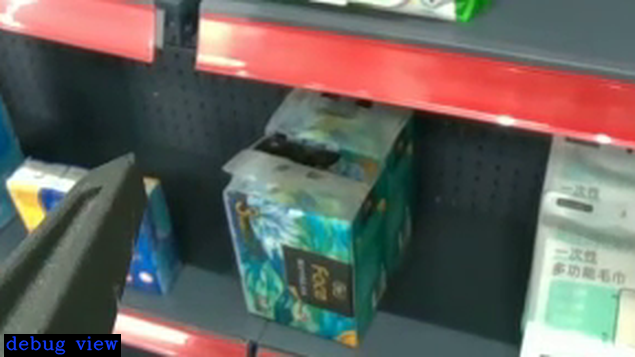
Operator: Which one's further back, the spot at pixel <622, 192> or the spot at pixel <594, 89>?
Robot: the spot at pixel <622, 192>
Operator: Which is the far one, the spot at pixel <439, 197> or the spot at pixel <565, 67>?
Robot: the spot at pixel <439, 197>
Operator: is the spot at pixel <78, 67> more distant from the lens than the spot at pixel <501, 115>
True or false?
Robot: true
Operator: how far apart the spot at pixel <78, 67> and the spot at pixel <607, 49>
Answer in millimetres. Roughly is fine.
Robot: around 717 millimetres
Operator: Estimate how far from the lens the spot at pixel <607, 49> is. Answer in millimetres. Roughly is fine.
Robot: around 457 millimetres
